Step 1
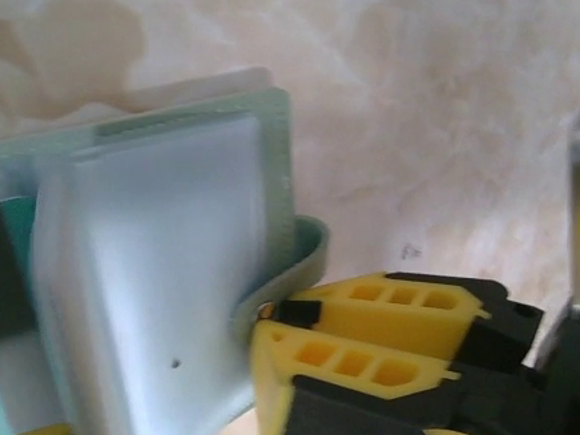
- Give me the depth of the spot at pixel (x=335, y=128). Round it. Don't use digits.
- eighteen centimetres
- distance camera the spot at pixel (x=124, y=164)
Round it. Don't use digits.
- twelve centimetres
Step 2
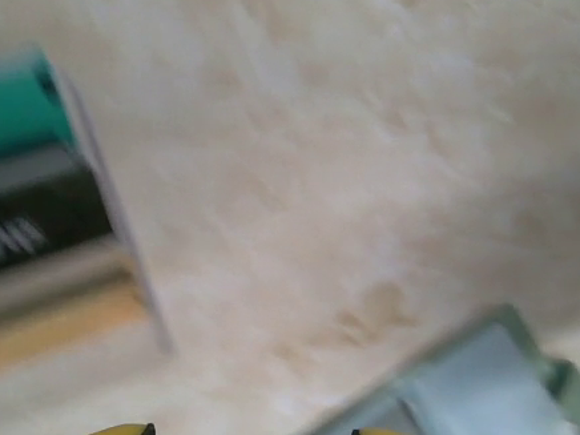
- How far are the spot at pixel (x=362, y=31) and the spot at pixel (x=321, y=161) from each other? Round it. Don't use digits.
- nine centimetres
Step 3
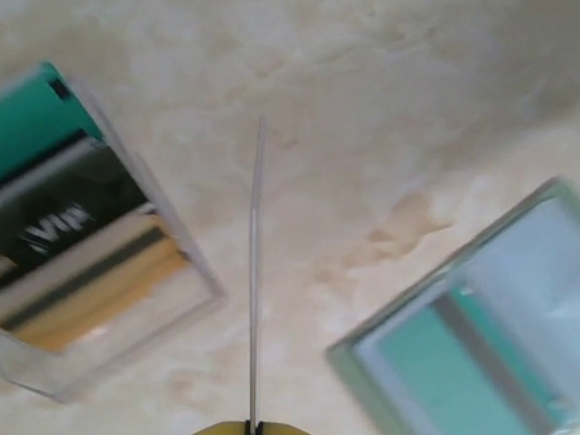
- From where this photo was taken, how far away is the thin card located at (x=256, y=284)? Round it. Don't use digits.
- twenty-eight centimetres
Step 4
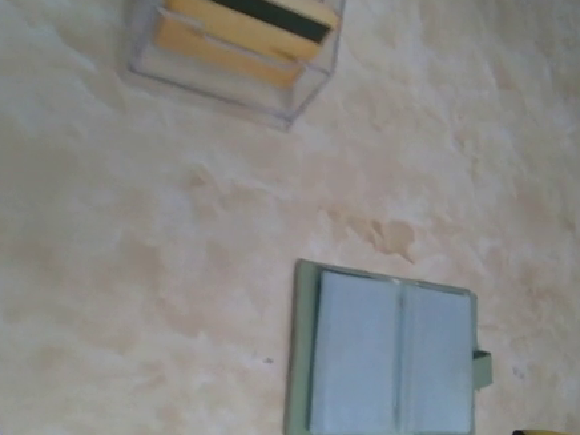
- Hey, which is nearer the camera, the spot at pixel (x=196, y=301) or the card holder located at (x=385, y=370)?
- the spot at pixel (x=196, y=301)
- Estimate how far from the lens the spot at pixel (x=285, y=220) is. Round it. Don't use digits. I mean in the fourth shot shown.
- thirty-two centimetres
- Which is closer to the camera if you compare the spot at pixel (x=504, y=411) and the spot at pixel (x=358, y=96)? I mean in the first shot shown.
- the spot at pixel (x=504, y=411)
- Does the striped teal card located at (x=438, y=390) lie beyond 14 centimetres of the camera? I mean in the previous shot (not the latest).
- yep
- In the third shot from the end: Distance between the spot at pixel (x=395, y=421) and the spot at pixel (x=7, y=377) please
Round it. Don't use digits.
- eighteen centimetres
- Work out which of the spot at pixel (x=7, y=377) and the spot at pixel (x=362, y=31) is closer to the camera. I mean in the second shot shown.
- the spot at pixel (x=7, y=377)
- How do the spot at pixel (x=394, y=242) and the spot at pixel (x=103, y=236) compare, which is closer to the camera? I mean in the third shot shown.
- the spot at pixel (x=103, y=236)
